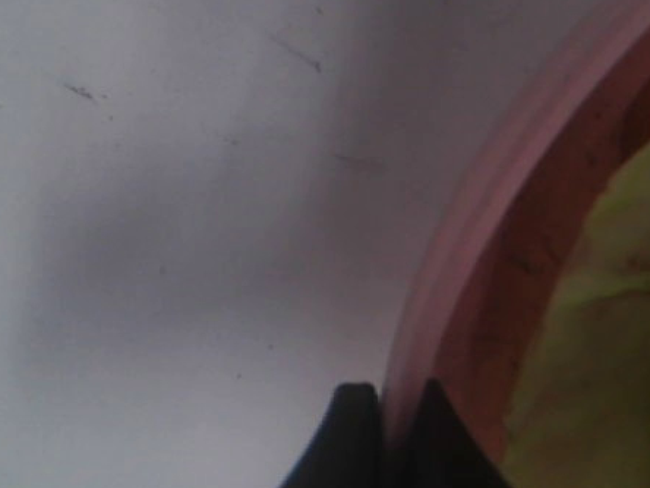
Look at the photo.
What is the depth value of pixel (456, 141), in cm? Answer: 15.9 cm
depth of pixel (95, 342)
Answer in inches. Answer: 6.3 in
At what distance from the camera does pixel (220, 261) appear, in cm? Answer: 15.8 cm
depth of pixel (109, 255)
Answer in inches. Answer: 6.0 in
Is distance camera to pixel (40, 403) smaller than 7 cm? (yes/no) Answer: no
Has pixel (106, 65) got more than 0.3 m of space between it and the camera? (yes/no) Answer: no
